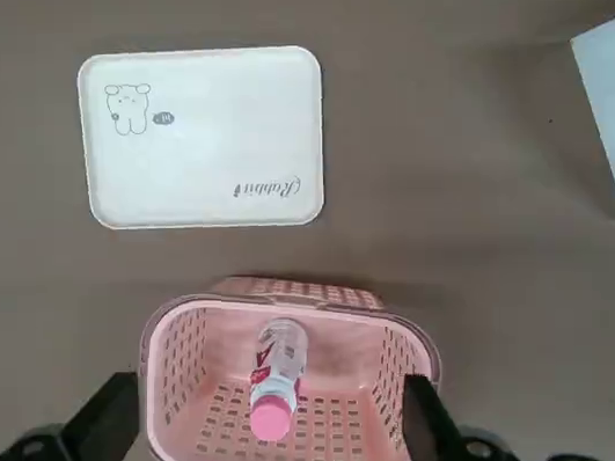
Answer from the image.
Question: Check which of the pink basket and the cap is farther from the camera.
(a) the cap (b) the pink basket
Answer: (b) the pink basket

